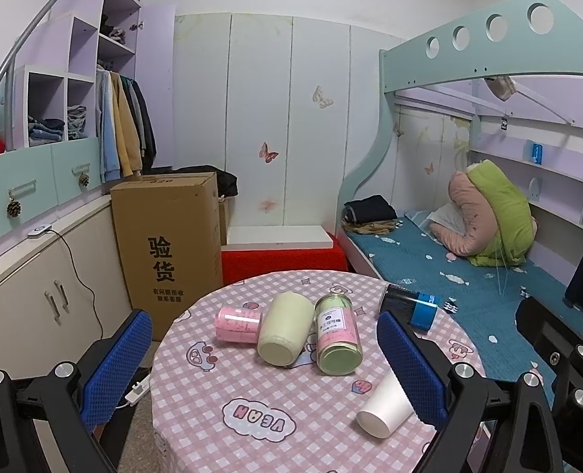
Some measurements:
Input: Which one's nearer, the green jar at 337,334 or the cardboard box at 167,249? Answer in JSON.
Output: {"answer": "green jar"}
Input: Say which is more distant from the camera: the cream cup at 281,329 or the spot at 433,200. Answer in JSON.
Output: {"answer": "spot at 433,200"}
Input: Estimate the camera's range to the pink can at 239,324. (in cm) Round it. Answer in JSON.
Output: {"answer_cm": 42}
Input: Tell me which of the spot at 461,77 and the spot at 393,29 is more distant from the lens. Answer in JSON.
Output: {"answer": "spot at 393,29"}
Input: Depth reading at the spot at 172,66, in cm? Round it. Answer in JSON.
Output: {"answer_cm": 138}
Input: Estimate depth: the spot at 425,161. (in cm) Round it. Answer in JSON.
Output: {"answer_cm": 191}
